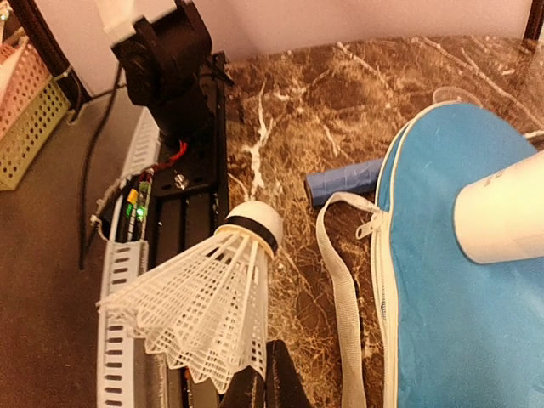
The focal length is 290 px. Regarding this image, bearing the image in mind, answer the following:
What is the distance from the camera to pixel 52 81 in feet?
1.348

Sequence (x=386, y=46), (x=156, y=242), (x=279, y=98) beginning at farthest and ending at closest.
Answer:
(x=386, y=46) → (x=279, y=98) → (x=156, y=242)

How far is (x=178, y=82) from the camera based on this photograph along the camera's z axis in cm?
24.2

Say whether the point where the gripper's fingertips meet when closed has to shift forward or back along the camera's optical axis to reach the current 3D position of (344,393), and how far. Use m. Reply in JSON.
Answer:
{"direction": "forward", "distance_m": 0.065}

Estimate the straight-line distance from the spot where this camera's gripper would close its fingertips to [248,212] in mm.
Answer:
59

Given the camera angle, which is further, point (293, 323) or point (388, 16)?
point (388, 16)

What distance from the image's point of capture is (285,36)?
44.3cm

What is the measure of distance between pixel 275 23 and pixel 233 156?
0.284 meters

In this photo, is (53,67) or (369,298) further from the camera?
(53,67)

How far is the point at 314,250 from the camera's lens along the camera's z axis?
0.739 feet

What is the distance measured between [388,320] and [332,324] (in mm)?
41

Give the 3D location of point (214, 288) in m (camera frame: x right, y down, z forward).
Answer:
(-0.019, 0.033, 0.109)

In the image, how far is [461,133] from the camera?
0.219 metres

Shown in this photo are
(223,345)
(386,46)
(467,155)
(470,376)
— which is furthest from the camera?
(386,46)

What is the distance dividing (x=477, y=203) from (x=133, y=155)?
358 millimetres

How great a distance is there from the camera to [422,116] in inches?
8.94

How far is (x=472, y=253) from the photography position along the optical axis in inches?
6.80

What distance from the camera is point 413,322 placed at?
164mm

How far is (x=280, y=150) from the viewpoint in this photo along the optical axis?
0.293 meters

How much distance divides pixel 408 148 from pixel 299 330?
0.536 feet

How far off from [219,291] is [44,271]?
0.918 feet

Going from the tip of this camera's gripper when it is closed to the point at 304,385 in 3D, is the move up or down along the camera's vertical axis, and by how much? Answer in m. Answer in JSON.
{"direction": "down", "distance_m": 0.069}

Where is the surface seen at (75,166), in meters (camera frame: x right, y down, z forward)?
(-0.271, -0.055, 0.356)

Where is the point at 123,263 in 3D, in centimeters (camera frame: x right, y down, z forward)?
(-13.1, 5.5, 24.7)

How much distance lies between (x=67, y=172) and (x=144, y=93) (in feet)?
0.698

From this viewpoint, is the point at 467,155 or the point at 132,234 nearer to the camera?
the point at 467,155

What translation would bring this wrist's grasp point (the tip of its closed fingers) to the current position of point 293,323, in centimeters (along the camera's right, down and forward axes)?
(2.1, 3.3, 10.2)
